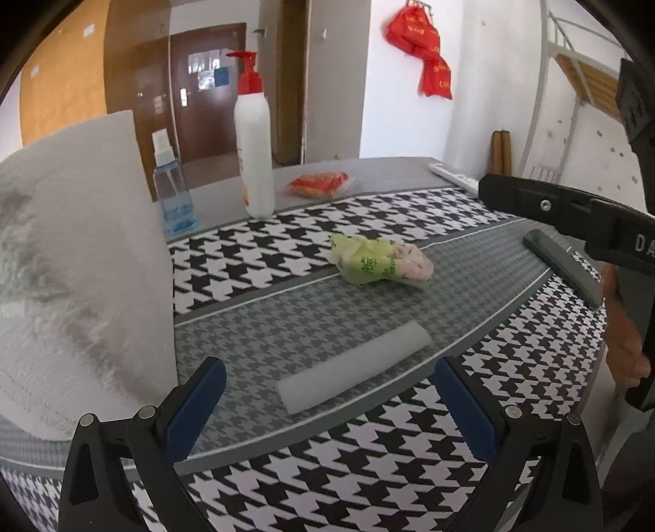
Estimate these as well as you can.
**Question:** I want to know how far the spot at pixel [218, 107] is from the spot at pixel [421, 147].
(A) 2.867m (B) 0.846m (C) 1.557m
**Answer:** A

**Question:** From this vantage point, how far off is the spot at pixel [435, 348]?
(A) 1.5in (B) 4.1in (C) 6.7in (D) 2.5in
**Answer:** C

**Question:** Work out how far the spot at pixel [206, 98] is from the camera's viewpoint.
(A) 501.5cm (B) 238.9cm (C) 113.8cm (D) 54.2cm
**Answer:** B

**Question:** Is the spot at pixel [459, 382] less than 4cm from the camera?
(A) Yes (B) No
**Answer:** B

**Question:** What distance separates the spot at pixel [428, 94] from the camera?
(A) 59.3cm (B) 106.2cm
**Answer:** B

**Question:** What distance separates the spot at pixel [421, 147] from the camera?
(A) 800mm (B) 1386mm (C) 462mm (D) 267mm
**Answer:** B

